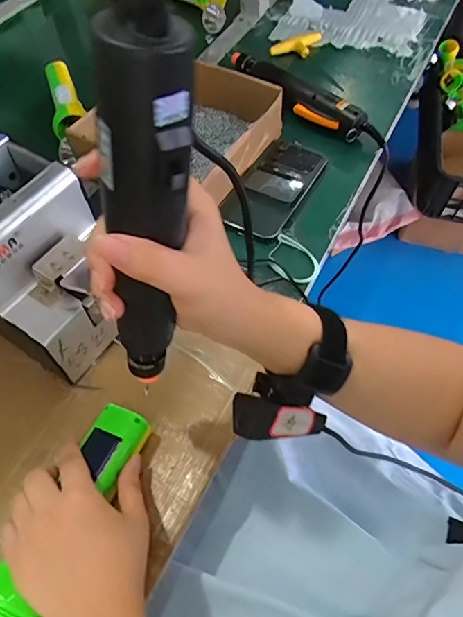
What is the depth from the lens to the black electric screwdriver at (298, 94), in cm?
64.0
